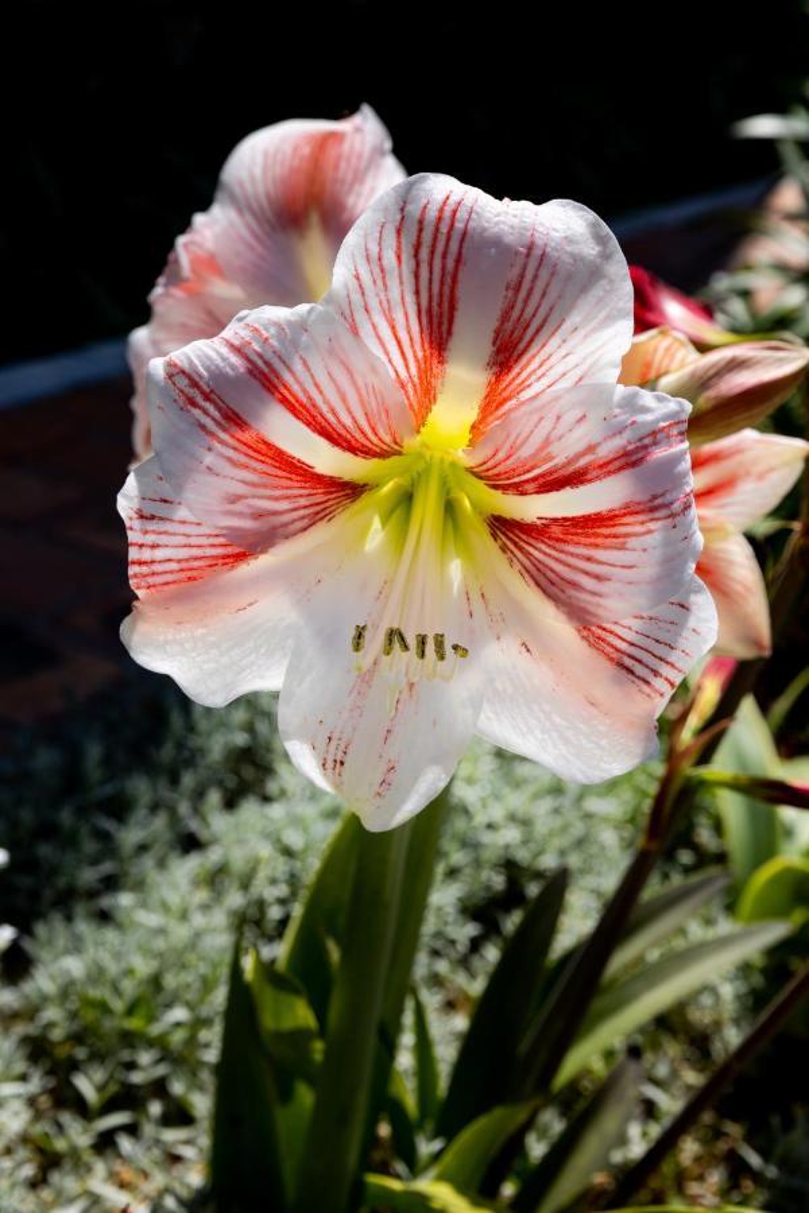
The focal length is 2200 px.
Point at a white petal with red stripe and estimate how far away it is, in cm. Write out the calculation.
Position in the image: (483, 298)
Opposite edges: (335, 268), (631, 325)
Apparent size = √((631 − 335)² + (325 − 268)²) = 301 px
Physical size ≈ 7.5 cm
Distance = focal length × physical size / apparent size = 2200 × 7.5 / 301 = 54.8 cm
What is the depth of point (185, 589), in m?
0.574
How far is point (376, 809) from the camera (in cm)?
58.7
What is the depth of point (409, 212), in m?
0.533
